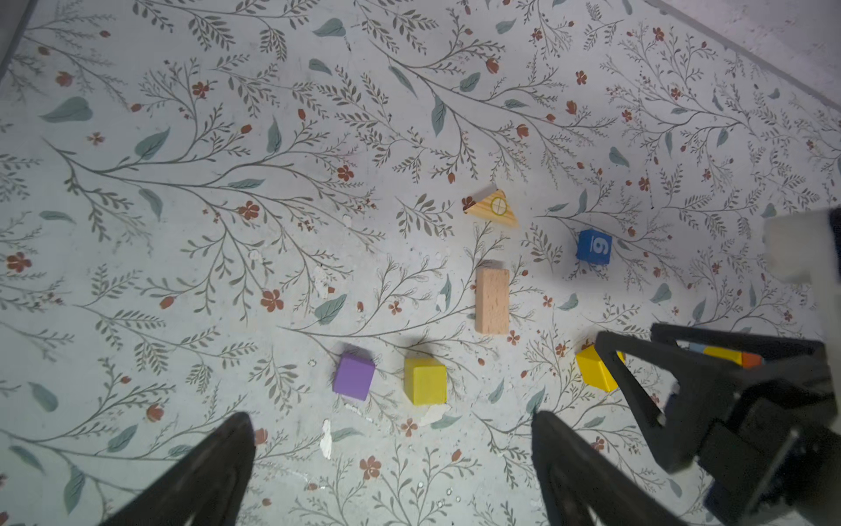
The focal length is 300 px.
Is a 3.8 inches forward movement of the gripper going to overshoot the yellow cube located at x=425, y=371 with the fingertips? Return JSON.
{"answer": false}
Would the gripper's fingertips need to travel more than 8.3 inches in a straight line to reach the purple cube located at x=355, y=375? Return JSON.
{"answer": false}
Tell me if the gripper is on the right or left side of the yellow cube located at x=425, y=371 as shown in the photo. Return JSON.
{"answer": "left"}
